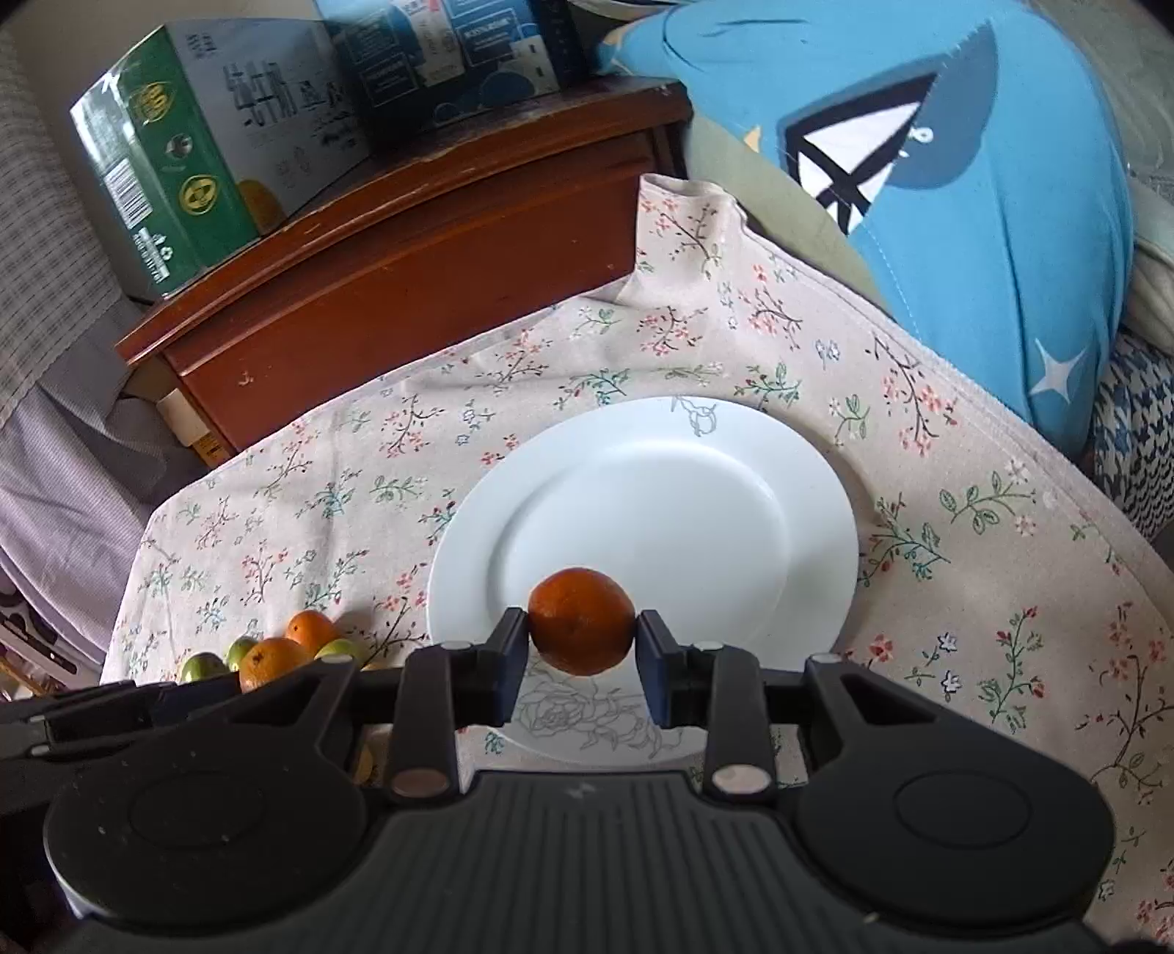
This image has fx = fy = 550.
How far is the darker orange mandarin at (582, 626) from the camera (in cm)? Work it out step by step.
Physical size ~ 2.9 cm
Opposite edges: (582, 566), (582, 676)
Size in the image = 676 - 566 = 110 px
Depth = focal length * physical size / size in the image = 550 * 2.9 / 110 = 14.5 cm
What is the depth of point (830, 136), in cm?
17.5
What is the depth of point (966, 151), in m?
0.111
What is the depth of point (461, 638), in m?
0.246
